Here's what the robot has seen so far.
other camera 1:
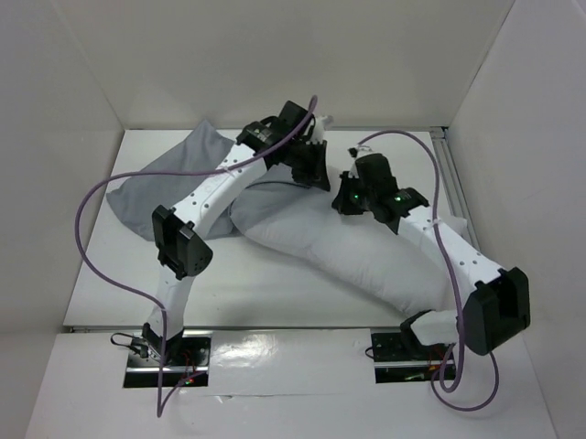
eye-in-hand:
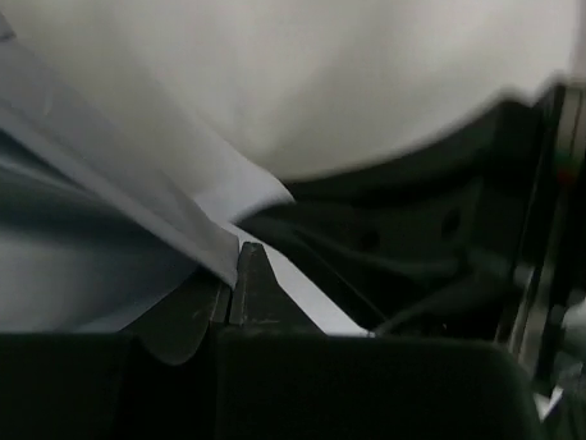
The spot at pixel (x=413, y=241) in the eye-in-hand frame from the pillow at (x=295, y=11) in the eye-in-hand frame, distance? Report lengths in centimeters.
13.4
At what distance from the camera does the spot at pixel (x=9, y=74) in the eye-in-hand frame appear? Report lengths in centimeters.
15.2
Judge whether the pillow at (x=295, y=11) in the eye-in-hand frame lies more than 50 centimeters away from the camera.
Nope
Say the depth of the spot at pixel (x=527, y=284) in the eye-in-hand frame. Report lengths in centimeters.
12.1
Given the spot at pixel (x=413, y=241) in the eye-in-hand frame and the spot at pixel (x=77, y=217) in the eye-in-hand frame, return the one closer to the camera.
spot at pixel (x=413, y=241) in the eye-in-hand frame
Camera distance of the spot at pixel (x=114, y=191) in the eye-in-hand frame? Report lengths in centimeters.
15.8
